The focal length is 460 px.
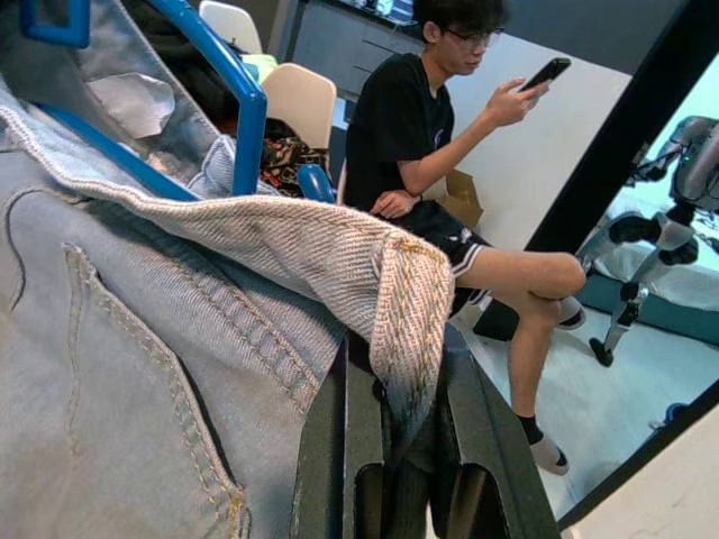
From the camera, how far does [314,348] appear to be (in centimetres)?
10.8

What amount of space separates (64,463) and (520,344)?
3.917ft

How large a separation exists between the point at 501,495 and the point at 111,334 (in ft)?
0.393

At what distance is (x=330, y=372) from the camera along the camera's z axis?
0.255 ft

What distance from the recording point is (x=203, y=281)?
120 mm

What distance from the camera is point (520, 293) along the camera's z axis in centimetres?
106.7

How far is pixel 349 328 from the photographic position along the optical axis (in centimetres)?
8.4

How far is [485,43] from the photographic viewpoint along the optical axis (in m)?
1.104

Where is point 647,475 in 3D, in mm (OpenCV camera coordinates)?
(587, 432, 915)

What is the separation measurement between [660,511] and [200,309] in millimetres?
1090

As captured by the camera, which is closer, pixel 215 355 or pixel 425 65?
pixel 215 355

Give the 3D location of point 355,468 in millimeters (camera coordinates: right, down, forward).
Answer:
(0, 29, 64)

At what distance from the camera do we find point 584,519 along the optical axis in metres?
1.014

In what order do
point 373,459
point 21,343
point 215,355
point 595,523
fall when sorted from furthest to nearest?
point 595,523, point 21,343, point 215,355, point 373,459

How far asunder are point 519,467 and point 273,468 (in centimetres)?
6.1

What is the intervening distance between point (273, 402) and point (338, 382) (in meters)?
0.039

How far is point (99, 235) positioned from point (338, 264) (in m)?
0.097

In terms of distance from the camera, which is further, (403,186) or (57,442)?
(403,186)

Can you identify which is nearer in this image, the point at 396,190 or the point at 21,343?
the point at 21,343

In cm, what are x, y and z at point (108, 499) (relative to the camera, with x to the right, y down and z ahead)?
(-7.6, 7.1, 13.7)

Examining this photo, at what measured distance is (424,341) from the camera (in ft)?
0.237

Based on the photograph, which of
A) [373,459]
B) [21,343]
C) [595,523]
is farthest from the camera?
[595,523]

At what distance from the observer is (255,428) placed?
0.110m
